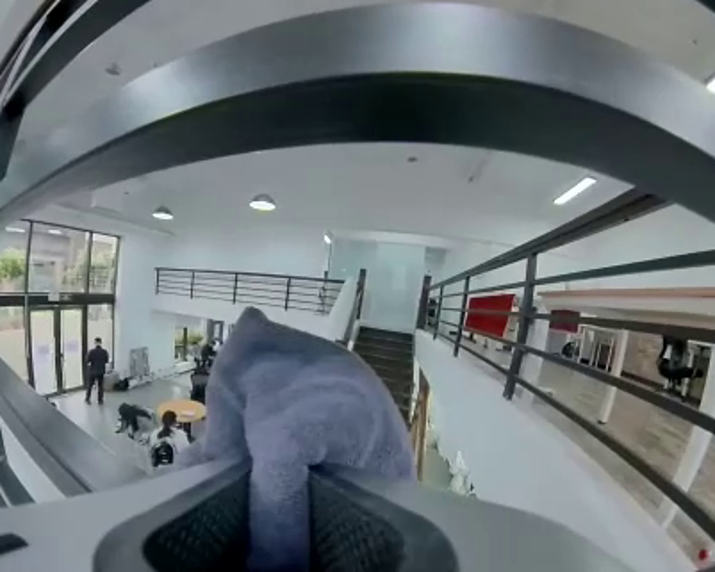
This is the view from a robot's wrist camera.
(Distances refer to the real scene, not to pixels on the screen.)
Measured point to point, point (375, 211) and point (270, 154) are 8.9 feet apart.
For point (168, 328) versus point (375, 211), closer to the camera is point (375, 211).
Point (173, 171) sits 18.2 feet from the camera.
